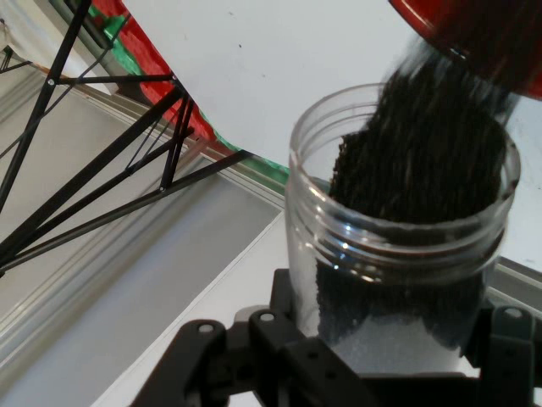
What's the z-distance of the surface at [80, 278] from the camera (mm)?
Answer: 1019
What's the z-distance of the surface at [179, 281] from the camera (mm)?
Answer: 937
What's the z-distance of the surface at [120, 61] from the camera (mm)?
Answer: 1130
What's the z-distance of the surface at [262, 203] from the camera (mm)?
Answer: 982
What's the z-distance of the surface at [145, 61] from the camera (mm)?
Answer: 987
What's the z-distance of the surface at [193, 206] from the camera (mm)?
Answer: 1079
